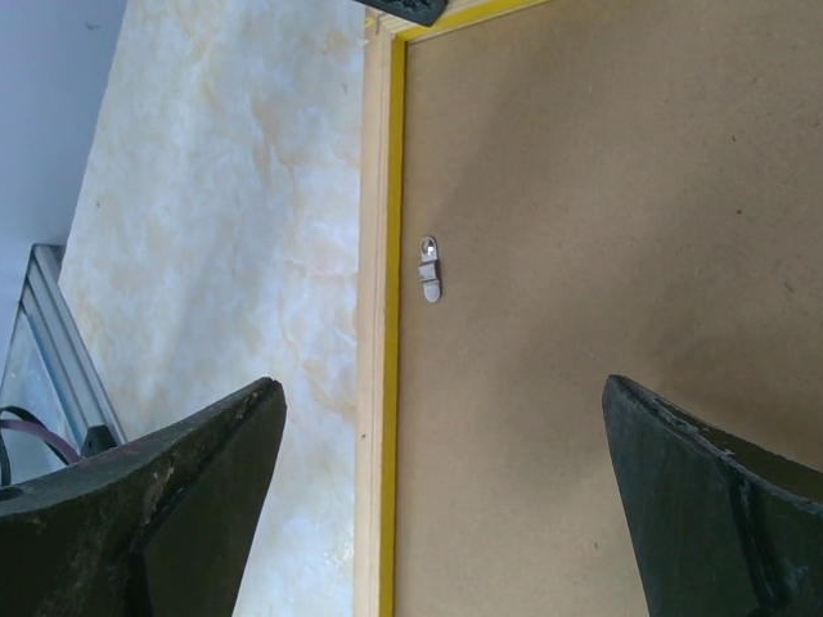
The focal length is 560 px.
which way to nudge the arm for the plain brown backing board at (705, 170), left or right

right

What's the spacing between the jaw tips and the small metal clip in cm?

approximately 7.9 cm

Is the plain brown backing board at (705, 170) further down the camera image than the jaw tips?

no

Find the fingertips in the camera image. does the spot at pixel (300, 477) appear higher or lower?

lower

